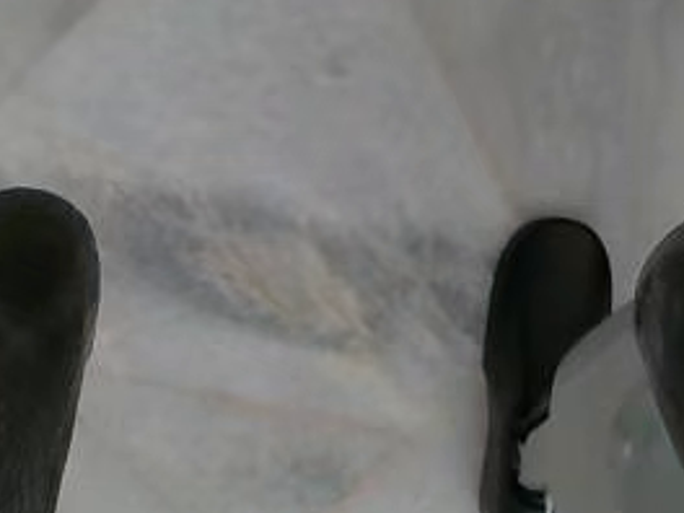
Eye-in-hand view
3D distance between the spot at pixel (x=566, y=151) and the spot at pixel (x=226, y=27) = 8.7 inches
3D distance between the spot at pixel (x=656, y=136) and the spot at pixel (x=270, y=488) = 12.5 inches
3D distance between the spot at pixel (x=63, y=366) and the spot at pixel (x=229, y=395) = 22.2 inches
